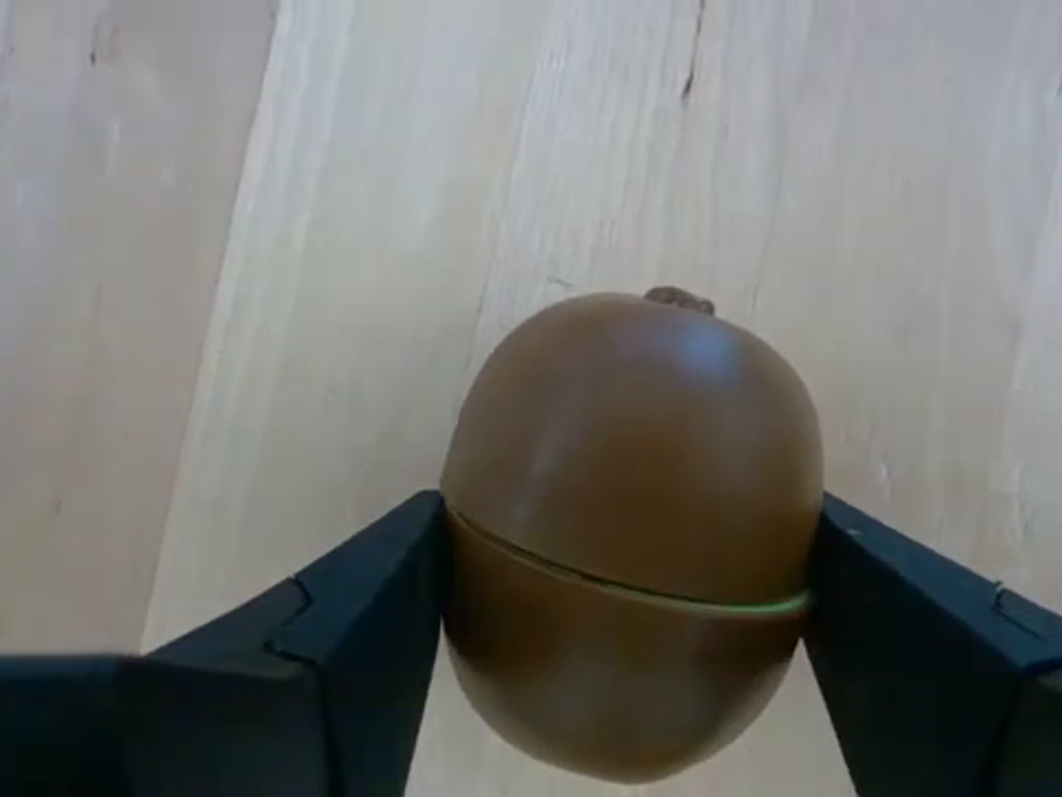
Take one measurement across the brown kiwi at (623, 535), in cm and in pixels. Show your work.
Physical size: about 4.7 cm
Edges: (451, 541), (814, 530)
Apparent size = sqrt((814 - 451)^2 + (541 - 530)^2) = 363 px
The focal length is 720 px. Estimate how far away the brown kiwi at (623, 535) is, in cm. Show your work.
Distance = focal length * physical size / apparent size = 720 * 4.7 / 363 = 9.3 cm
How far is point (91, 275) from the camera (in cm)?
12.5
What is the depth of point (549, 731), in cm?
9.0
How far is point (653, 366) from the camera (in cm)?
8.9
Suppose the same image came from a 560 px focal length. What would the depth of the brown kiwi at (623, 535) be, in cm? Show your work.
Distance = focal length * physical size / apparent size = 560 * 4.7 / 363 = 7.3 cm
